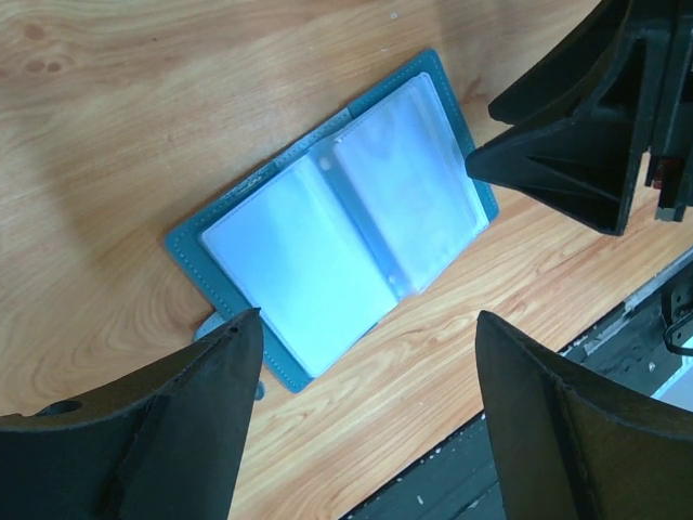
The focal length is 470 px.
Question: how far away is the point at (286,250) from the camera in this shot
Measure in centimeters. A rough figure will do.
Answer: 21 centimeters

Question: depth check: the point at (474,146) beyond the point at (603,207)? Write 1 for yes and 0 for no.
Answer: 1

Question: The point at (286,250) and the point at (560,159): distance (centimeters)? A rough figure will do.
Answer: 13 centimeters

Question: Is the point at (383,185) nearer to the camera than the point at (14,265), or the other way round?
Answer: the point at (14,265)

